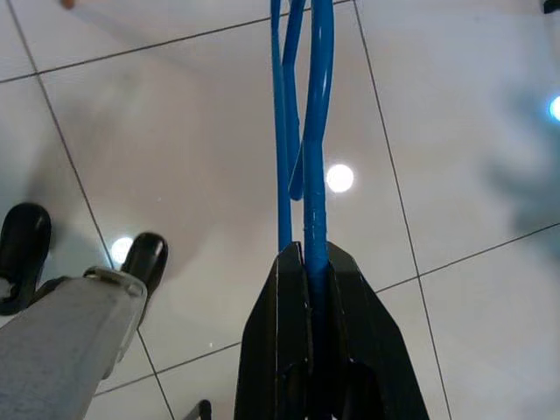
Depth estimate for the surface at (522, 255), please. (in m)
0.860 m
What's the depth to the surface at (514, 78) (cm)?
84.9 cm
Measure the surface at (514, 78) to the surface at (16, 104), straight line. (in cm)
106.1 cm
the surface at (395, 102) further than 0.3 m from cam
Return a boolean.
true
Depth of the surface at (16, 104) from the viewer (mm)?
593 mm
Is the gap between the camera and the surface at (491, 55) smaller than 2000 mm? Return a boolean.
true
